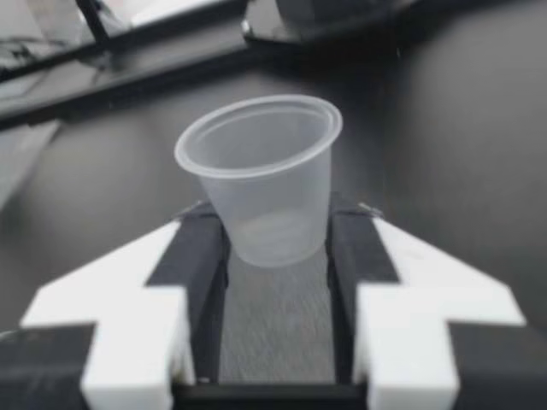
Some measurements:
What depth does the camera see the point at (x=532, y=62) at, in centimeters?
Roughly 38.9 centimeters from the viewpoint.

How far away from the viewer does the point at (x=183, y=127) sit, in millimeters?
About 486 millimeters.

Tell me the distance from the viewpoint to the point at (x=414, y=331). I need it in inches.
About 2.4 inches.

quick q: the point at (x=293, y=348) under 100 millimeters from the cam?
Nope.

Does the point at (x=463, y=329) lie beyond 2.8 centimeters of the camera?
Yep.

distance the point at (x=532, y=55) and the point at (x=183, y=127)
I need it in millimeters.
Roughly 286 millimeters.

